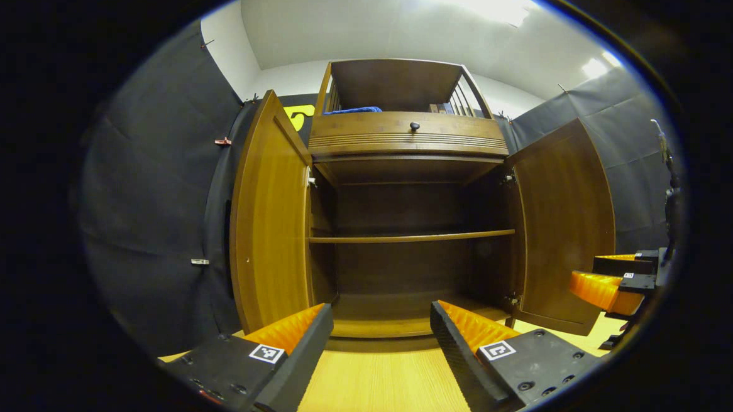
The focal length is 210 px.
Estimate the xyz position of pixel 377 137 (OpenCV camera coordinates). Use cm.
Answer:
(2.7, -20.1, 49.4)

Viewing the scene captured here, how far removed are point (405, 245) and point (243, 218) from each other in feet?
2.280

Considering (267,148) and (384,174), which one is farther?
(384,174)

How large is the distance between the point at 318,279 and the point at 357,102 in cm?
95.2

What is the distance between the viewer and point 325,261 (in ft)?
2.091

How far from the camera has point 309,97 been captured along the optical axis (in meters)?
1.122

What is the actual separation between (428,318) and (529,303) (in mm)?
299

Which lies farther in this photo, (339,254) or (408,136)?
(339,254)

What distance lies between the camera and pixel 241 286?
17.2 cm

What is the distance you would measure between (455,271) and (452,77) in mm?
991

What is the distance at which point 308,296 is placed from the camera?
40.9 cm

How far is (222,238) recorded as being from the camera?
0.813 m

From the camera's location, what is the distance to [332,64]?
2.150ft

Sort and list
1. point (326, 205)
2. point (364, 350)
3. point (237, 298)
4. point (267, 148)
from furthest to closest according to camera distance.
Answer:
1. point (326, 205)
2. point (364, 350)
3. point (267, 148)
4. point (237, 298)

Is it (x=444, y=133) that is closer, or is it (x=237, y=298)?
(x=237, y=298)

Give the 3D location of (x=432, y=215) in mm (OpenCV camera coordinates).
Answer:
(287, 47, 837)

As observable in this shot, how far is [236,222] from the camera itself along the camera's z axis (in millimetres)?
182

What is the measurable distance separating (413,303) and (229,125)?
144.7 centimetres

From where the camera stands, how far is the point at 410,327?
0.434 m

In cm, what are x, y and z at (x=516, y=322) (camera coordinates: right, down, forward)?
(45.1, 40.2, 38.1)

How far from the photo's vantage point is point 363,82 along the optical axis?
0.777m

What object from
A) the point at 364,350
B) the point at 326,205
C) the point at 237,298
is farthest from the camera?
the point at 326,205

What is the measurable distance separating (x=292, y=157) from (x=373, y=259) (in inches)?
22.85
